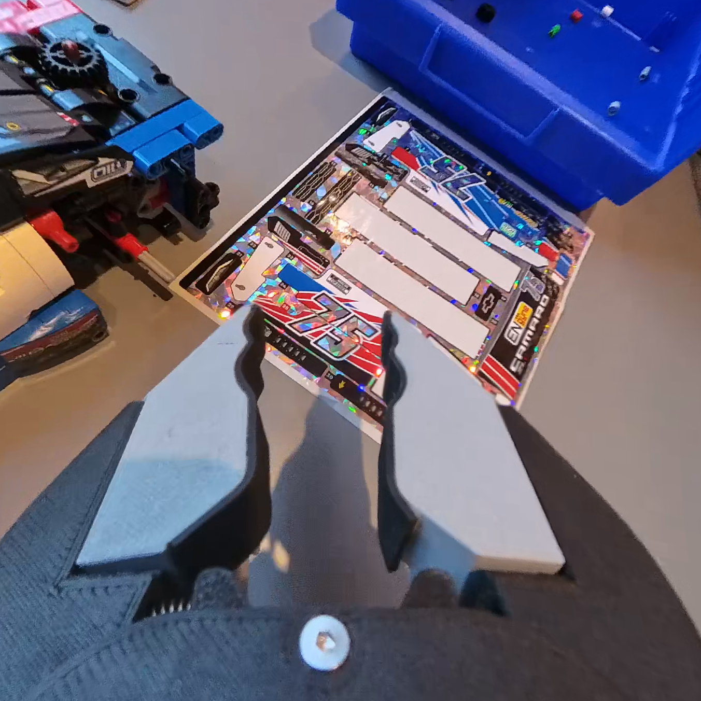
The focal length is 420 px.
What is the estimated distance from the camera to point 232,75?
0.24m

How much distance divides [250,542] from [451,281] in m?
0.18

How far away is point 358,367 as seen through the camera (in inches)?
7.38

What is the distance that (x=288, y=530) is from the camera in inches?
5.97

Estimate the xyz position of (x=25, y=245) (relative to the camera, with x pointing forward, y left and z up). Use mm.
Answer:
(119, 98, 31)

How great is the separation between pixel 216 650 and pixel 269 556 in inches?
4.22

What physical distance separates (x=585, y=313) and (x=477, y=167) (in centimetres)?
11.0

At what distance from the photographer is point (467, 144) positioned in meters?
0.28

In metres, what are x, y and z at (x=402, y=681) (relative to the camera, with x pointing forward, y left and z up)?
(0.046, -0.005, -0.037)

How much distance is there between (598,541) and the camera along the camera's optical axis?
6.8cm

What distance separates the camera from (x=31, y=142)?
11.2 cm

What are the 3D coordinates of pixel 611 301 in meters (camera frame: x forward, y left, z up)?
(0.255, -0.150, 0.028)

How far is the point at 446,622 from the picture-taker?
0.171 feet

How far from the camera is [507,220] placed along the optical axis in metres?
0.26

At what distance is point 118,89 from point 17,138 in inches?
2.17

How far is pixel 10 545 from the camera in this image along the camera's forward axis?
2.35 inches
